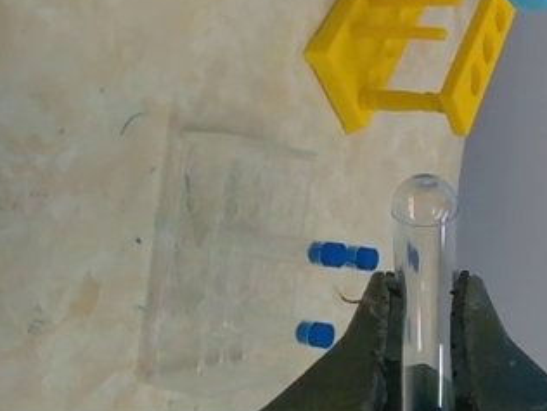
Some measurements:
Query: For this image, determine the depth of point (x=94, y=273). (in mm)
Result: 369 millimeters
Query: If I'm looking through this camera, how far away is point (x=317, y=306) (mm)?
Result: 528 millimeters
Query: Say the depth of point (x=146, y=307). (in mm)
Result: 397 millimeters
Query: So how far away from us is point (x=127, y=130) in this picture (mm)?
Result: 374 millimeters
